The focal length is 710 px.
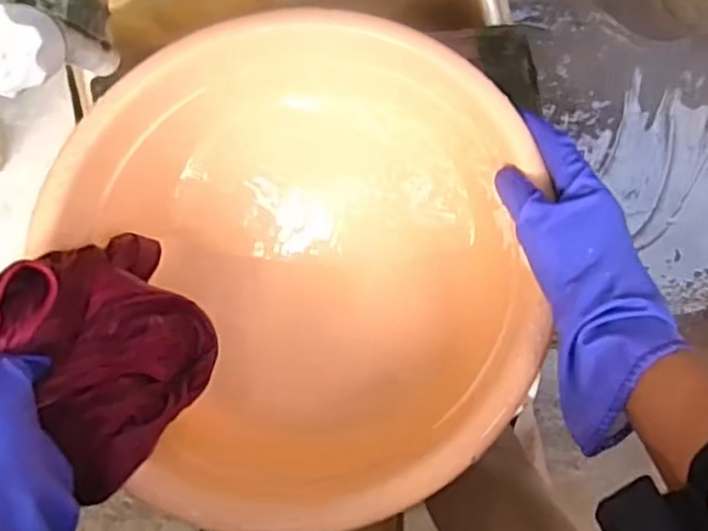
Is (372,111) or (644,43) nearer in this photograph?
(372,111)

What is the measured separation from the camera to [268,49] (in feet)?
1.81

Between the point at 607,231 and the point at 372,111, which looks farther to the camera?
the point at 372,111

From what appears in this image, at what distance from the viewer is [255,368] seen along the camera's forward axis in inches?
26.10

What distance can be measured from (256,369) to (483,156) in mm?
280

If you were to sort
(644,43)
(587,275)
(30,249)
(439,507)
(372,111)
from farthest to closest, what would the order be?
(644,43)
(439,507)
(372,111)
(30,249)
(587,275)

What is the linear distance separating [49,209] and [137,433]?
6.47 inches

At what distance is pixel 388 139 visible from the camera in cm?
58.5

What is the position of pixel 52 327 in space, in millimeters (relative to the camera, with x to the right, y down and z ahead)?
(-180, 34, 467)

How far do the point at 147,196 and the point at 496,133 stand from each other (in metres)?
0.29

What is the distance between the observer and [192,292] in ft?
2.12

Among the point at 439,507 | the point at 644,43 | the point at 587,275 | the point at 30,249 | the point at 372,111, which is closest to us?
the point at 587,275

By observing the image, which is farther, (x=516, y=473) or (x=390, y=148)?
(x=516, y=473)

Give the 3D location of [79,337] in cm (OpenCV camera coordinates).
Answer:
(-16.5, 4.0, 47.1)

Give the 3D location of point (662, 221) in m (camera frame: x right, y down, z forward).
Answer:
(0.486, -0.069, 1.061)

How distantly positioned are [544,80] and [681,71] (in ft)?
0.71

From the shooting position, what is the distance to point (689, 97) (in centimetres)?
102.2

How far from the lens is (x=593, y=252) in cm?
43.0

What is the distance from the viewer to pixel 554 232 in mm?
444

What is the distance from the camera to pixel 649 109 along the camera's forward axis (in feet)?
3.35

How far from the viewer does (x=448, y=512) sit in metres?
0.86

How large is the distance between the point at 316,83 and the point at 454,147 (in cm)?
12.5

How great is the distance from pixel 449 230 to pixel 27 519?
345 millimetres
